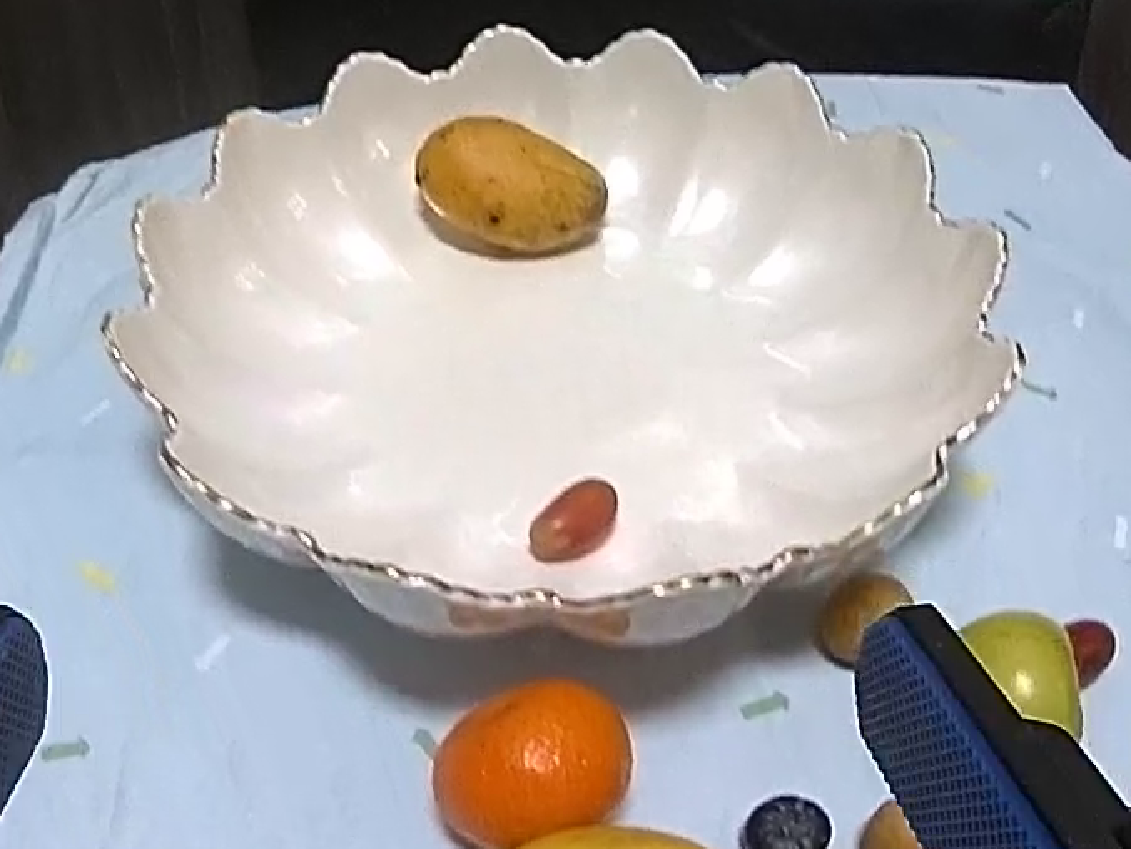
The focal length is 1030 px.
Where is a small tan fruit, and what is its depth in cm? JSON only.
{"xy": [495, 181], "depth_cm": 38.5}
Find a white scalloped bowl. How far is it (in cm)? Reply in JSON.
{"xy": [774, 355], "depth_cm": 35.2}
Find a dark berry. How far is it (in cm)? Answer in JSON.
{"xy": [782, 838], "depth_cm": 21.5}
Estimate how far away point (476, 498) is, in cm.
31.1
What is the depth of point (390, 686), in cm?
26.8
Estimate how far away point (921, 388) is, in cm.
29.6
